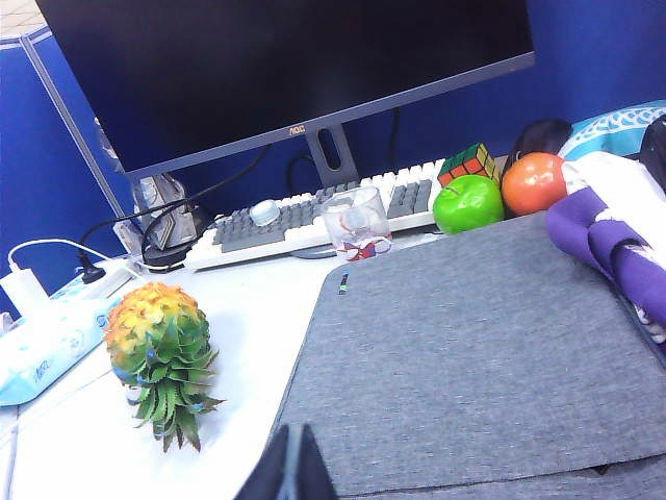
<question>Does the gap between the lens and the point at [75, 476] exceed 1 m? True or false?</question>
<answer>false</answer>
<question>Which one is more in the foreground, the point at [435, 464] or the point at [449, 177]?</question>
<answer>the point at [435, 464]</answer>
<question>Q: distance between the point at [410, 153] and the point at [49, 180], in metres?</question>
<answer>about 0.675 m</answer>
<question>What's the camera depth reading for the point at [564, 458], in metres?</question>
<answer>about 0.266 m</answer>
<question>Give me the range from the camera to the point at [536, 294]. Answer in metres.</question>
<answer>about 0.400 m</answer>
